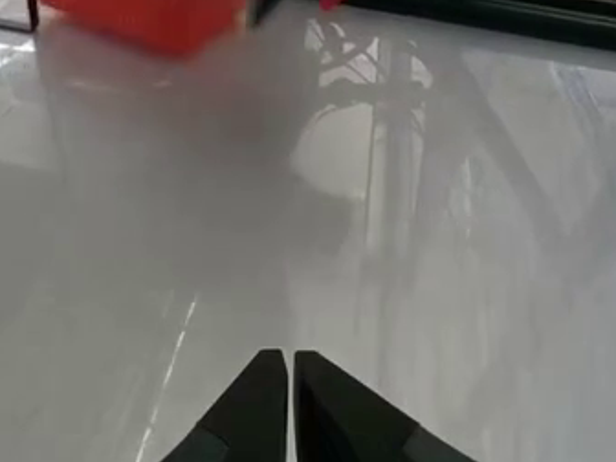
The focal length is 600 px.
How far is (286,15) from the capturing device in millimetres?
487

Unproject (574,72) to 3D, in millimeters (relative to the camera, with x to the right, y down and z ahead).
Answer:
(198, -118, 480)

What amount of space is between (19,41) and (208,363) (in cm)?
29.7

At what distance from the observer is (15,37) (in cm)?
40.0

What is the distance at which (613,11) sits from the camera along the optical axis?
21.18 inches

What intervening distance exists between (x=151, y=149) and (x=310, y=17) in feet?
0.738

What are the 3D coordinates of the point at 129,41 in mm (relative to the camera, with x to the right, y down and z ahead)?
(-128, -135, 419)

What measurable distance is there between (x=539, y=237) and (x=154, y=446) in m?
0.224

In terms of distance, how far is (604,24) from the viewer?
51.5cm

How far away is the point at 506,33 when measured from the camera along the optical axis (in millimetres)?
517

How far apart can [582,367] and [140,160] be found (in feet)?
0.774

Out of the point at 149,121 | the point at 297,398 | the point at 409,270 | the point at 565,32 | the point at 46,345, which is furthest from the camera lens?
the point at 565,32

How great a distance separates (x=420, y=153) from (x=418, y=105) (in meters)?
0.056

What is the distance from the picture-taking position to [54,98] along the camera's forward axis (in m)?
0.354

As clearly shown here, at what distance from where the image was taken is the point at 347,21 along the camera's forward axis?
49.7 centimetres

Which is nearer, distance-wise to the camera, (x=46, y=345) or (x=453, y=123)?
(x=46, y=345)

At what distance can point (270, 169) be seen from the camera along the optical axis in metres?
0.332

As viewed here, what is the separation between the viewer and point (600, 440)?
0.773 feet

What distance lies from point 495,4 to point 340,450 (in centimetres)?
51.2

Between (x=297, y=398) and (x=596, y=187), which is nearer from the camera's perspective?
(x=297, y=398)

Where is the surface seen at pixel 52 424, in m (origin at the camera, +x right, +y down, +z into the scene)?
(-0.092, 0.069, 0.199)

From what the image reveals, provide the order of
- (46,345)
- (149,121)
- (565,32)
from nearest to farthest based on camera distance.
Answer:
(46,345) → (149,121) → (565,32)
